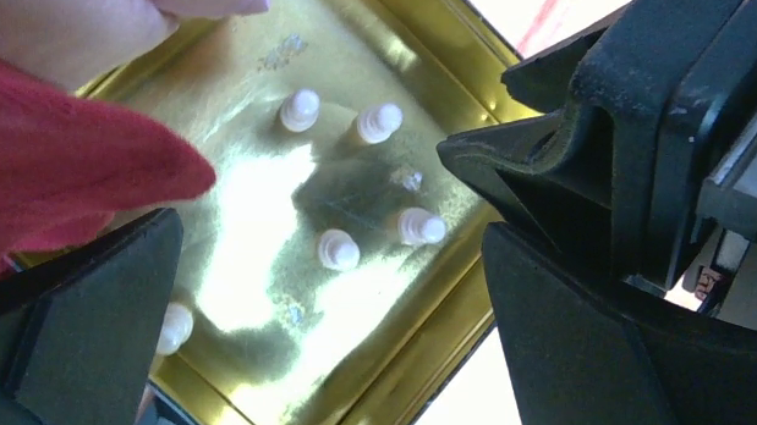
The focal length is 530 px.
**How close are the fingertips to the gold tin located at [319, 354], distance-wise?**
~3.9 in

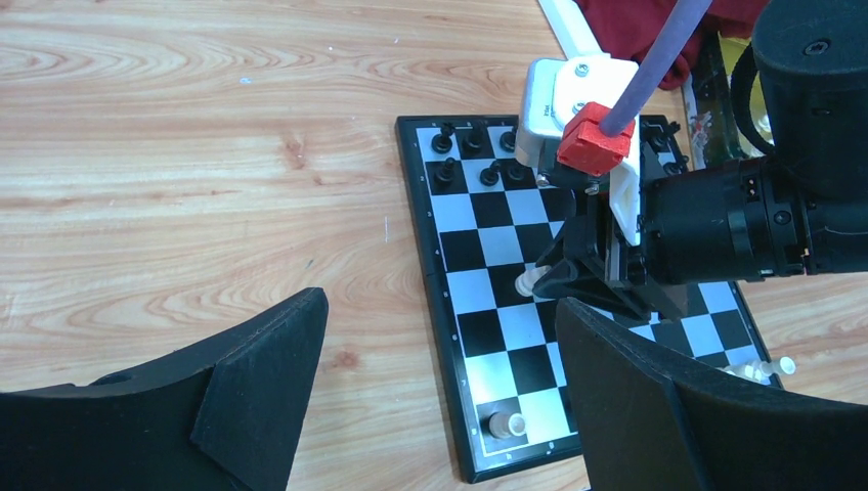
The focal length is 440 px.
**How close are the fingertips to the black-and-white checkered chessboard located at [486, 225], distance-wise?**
~8.2 in

